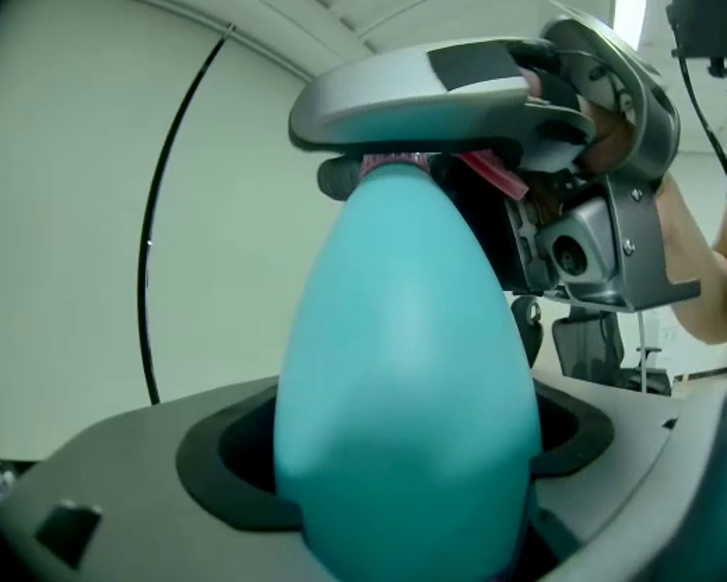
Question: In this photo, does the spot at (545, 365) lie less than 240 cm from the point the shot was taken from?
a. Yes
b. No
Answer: a

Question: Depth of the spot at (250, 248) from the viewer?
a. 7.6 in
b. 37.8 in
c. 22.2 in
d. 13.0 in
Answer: b

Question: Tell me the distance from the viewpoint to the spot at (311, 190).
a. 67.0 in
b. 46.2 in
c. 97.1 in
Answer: b

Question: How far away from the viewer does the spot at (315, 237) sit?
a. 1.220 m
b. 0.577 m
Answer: a

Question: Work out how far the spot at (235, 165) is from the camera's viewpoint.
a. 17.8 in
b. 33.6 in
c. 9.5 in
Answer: b

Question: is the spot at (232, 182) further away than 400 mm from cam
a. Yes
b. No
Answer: a

